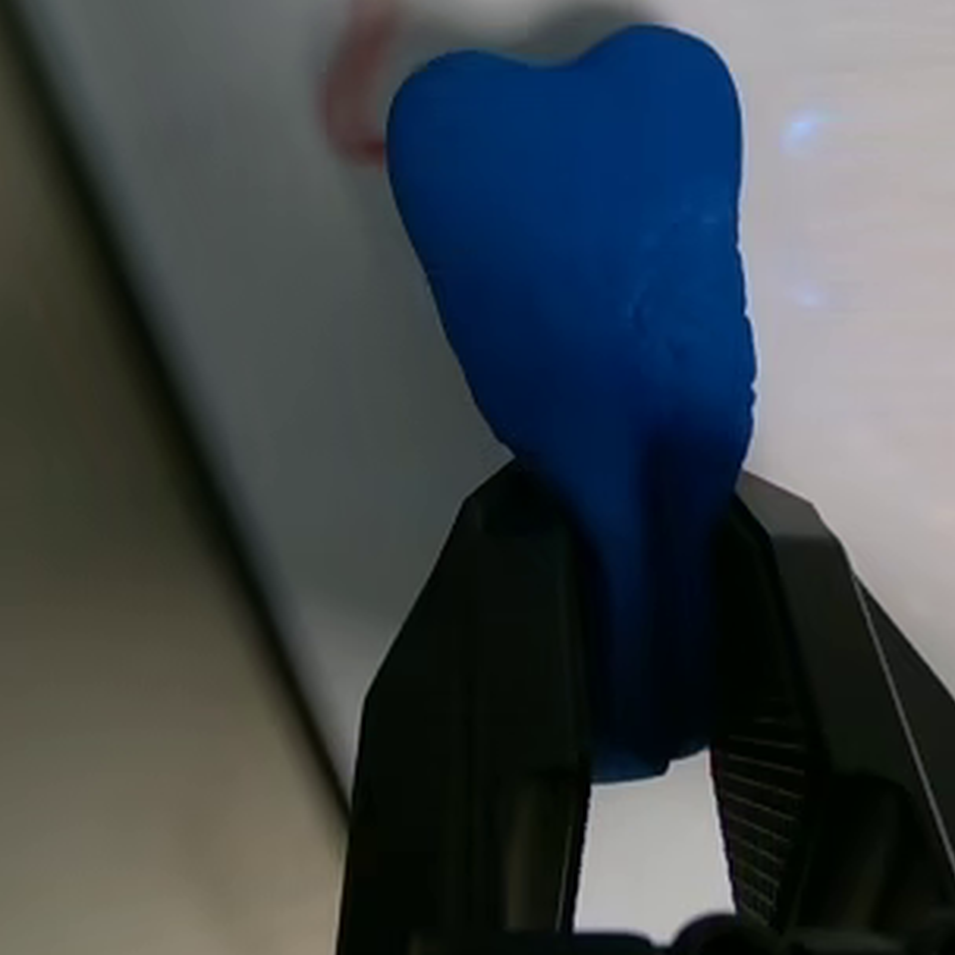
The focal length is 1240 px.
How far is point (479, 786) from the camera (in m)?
0.082
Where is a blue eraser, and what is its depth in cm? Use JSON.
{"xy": [570, 190], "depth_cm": 11.8}
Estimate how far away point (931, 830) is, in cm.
8.6
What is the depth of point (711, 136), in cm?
12.0
